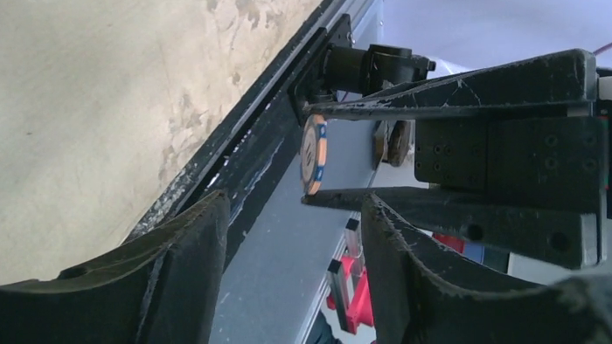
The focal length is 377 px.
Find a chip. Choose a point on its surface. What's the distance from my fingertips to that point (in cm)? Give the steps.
Where the fingertips would meet: at (295, 199), depth: about 14.8 cm
Chip: at (315, 156), depth: about 17.3 cm
Ahead = object depth - fingertip depth = 17.3 - 14.8 = 2.5 cm
Right of the fingertips: about 0.8 cm
Down from the fingertips: about -1.6 cm
Straight-line distance = sqrt(ahead^2 + right^2 + down^2) = sqrt(2.5^2 + 0.8^2 + (-1.6)^2) = 3.1 cm
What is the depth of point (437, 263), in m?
0.080
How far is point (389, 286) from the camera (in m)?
0.095
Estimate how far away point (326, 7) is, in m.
0.539
